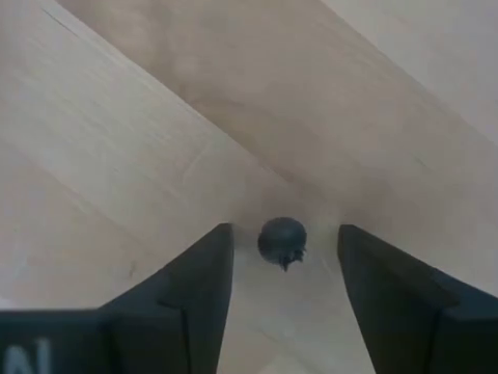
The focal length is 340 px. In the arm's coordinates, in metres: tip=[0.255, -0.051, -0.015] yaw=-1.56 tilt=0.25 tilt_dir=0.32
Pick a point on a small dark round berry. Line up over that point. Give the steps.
Small dark round berry: pixel (282, 241)
Going straight down, the gripper lands at: (294, 245)
Error right in the image: about -0.004 m
Error up in the image: about 0.004 m
Image right, in the arm's axes = (cos(yaw), sin(yaw)) = (cos(-1.56), sin(-1.56)) = (0.011, -1.000)
Image up, in the arm's axes = (-sin(yaw), cos(yaw)) = (1.000, 0.011)
Move = error right * image right + error up * image up = -0.004 * (0.011, -1.000) + 0.004 * (1.000, 0.011) = (0.004, 0.004) m
Target = tip + move = (0.255, -0.051) + (0.004, 0.004) = (0.259, -0.047) m
Distance to move = sqrt(0.004^2 + 0.004^2) = 0.006 m
Lined up before moving (within 0.02 m)? 0.006 < 0.02, so yes
